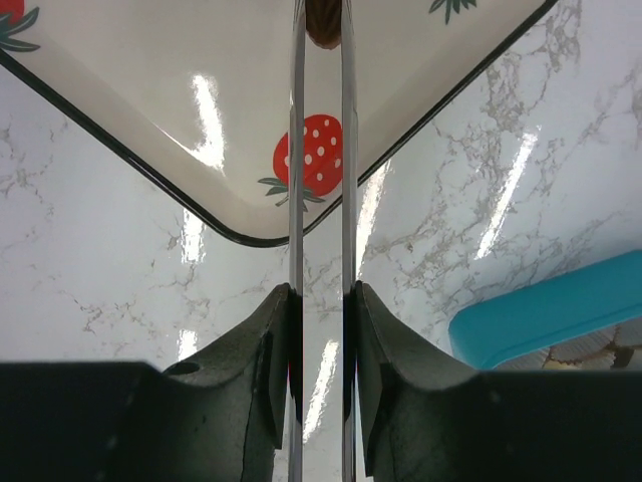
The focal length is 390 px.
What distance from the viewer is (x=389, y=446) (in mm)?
68

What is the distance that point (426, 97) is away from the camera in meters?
0.23

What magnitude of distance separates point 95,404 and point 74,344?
12.51 inches

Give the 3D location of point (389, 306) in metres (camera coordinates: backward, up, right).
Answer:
(-0.316, -0.051, 0.050)

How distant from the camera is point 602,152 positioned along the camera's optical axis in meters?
0.28

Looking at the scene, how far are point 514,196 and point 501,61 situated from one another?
0.308ft

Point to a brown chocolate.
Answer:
(323, 24)

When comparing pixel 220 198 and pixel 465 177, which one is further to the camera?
pixel 465 177

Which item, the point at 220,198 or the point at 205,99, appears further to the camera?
the point at 220,198

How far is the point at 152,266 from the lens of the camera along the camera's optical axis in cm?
27.2

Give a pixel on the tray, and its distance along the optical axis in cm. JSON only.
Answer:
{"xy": [151, 100], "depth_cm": 22.2}

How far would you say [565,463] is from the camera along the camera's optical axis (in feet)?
0.10

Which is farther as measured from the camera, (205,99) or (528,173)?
(528,173)

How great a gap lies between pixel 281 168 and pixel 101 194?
0.11 meters

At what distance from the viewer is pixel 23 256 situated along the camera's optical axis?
0.26 m

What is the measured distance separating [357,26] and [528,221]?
0.19 m

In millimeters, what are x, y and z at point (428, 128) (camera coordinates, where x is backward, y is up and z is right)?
(-254, 74, 66)

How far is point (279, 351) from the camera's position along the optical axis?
10.0cm

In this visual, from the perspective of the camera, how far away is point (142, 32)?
0.679ft
